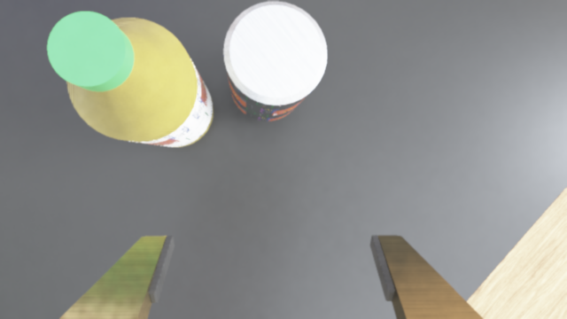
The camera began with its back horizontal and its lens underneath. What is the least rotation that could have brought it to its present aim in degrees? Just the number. 5
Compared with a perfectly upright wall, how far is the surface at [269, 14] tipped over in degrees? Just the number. 90
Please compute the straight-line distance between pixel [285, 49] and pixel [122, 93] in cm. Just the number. 10.8
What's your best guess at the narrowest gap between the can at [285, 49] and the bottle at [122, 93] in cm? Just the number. 1.8
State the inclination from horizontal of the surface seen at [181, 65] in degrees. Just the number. 63
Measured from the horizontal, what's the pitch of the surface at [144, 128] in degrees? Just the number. 63
